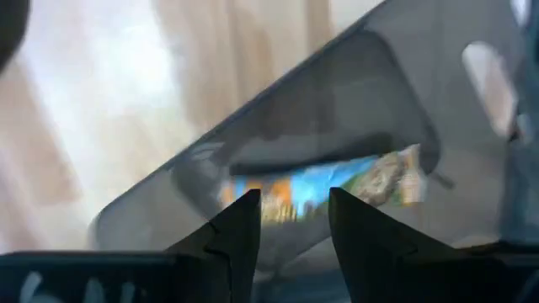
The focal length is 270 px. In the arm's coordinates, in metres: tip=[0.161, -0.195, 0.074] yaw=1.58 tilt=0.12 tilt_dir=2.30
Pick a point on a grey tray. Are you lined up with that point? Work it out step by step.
Grey tray: at (337, 100)
Spot straight below the gripper: (274, 147)
Gap right in the image ≈ 0.043 m
Gap up in the image ≈ 0.033 m
Image right, in the arm's axes = (cos(yaw), sin(yaw)) = (cos(1.58), sin(1.58)) = (-0.009, 1.000)
Image up, in the arm's axes = (-sin(yaw), cos(yaw)) = (-1.000, -0.009)
Move = gap right × image right + gap up × image up = 0.043 × (-0.009, 1.000) + 0.033 × (-1.000, -0.009) = (-0.033, 0.043) m
Target = tip + move = (0.161, -0.195) + (-0.033, 0.043) = (0.128, -0.152) m
Distance to move = √((-0.033)² + 0.043²) = 0.054 m
Lined up (within 0.02 m)? 0.054 ≥ 0.02, so no
